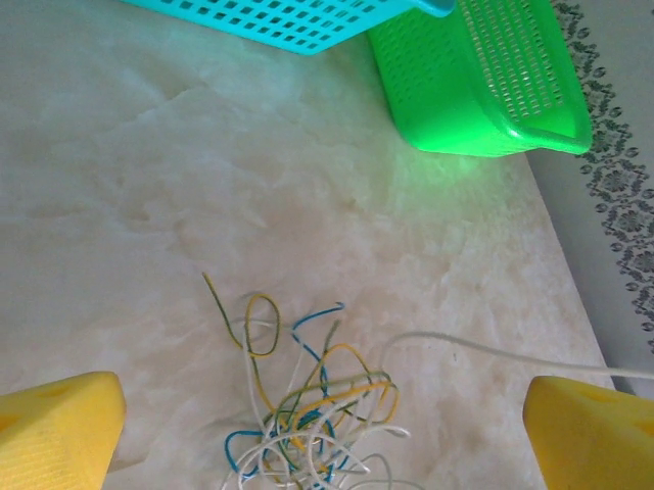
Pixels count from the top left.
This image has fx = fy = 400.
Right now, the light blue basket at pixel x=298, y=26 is 24cm from the gripper tips.
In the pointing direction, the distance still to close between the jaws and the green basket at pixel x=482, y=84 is 22cm.
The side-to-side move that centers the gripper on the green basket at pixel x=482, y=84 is 11cm to the right.
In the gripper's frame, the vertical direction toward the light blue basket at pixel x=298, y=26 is up.
